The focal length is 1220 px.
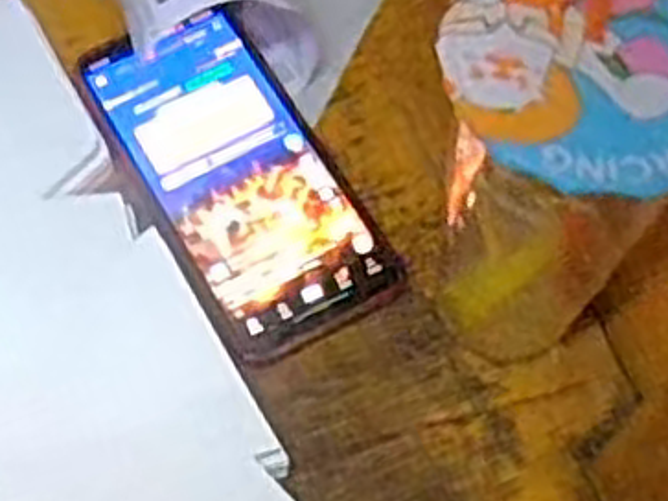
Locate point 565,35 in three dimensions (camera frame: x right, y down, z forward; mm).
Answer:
(65, -61, 362)

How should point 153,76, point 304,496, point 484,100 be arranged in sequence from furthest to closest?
point 153,76 > point 304,496 > point 484,100

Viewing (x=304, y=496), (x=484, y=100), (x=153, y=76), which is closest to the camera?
(x=484, y=100)

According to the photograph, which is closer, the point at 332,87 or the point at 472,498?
the point at 472,498

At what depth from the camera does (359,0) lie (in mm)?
568

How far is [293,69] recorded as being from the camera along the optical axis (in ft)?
1.827

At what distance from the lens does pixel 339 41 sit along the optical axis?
0.562 metres

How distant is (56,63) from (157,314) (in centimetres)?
13.3

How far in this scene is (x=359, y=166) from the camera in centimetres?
54.1

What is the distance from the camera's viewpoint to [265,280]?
0.504 metres

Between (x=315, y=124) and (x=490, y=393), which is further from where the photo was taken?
(x=315, y=124)

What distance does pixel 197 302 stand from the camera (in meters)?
0.496

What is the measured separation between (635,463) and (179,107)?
9.45 inches

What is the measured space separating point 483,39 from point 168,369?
196 mm

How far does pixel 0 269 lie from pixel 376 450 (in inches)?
6.79

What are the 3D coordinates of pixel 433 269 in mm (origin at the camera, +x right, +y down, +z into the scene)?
(41, 8, 514)

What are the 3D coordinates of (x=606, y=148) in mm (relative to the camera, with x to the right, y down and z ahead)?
(73, -28, 345)

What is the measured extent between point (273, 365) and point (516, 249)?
0.355 feet

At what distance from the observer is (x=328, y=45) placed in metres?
0.562

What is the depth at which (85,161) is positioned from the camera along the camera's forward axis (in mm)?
522

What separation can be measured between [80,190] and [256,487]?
151 millimetres

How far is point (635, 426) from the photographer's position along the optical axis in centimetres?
49.4
